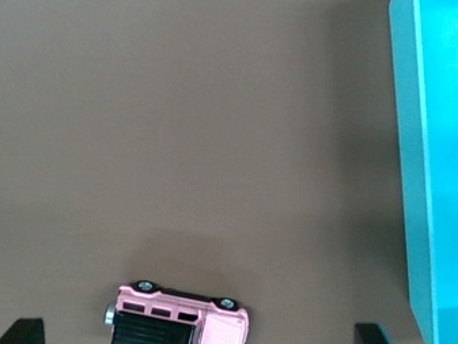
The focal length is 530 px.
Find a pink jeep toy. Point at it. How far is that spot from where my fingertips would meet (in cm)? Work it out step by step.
Where the fingertips would meet: pixel (203, 333), depth ≈ 16.4 cm
Pink jeep toy: pixel (158, 322), depth ≈ 46.2 cm
Ahead = object depth − fingertip depth = 46.2 − 16.4 = 29.8 cm
Right of the fingertips ≈ -6.0 cm
Down from the fingertips ≈ 9.9 cm
Distance = √(ahead² + right² + down²) = √(29.8² + (-6.0)² + 9.9²) = 32.0 cm
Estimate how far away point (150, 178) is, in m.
0.484
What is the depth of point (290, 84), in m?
0.463
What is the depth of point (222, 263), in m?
0.502
